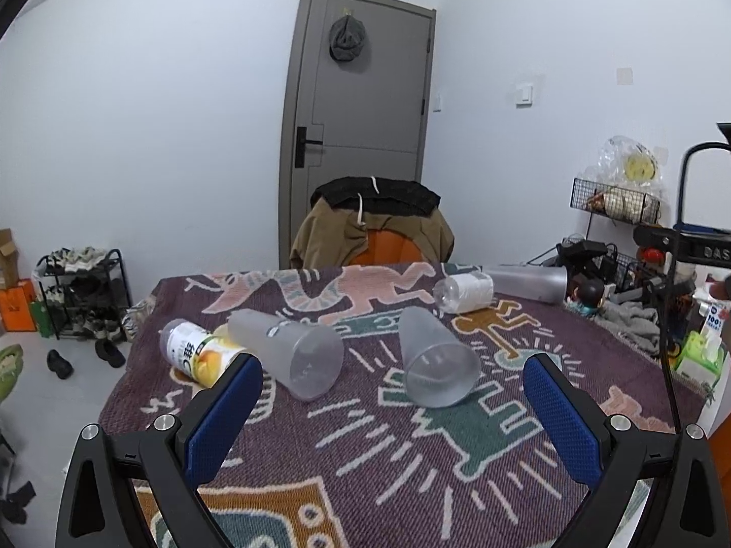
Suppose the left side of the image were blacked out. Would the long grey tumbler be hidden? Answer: no
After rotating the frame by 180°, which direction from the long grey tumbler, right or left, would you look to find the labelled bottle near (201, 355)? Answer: right
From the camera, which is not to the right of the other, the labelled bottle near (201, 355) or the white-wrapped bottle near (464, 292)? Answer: the labelled bottle
